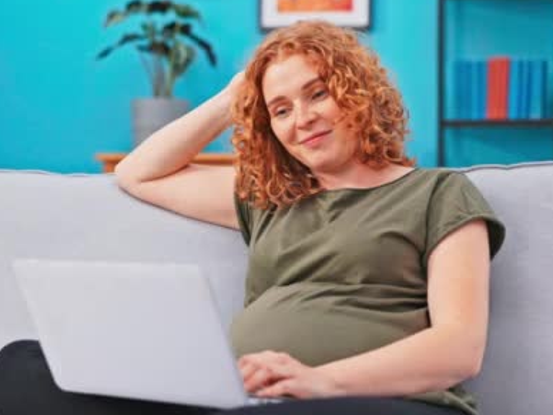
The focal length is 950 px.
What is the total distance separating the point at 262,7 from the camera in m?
3.87

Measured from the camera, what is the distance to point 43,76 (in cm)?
401

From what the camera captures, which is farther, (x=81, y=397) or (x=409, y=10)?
(x=409, y=10)

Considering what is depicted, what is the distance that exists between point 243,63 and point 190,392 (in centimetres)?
301

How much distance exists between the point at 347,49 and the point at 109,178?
0.49 meters

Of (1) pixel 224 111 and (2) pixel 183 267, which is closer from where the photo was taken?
(2) pixel 183 267

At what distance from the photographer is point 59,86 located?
400 centimetres

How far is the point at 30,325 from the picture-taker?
1544 mm

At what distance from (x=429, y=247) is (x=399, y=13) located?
2675mm

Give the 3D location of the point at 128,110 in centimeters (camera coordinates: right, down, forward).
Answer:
(-62, -41, 398)

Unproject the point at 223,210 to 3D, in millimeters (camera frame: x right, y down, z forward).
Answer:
(-87, 5, 1549)

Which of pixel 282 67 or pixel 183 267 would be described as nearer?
pixel 183 267

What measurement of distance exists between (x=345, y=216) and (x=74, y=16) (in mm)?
2870

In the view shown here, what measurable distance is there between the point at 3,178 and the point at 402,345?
0.83 metres

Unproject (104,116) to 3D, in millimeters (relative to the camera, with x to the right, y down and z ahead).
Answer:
(-724, -385, 3986)

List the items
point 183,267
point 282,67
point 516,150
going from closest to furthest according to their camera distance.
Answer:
point 183,267
point 282,67
point 516,150

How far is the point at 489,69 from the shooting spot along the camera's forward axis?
3.59 metres

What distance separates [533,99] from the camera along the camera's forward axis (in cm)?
356

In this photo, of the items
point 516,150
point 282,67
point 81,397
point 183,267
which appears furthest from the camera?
point 516,150

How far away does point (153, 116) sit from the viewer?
3605 millimetres

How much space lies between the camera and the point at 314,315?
51.4 inches

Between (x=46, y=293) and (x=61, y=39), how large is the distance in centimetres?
310

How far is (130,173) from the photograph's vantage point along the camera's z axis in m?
1.60
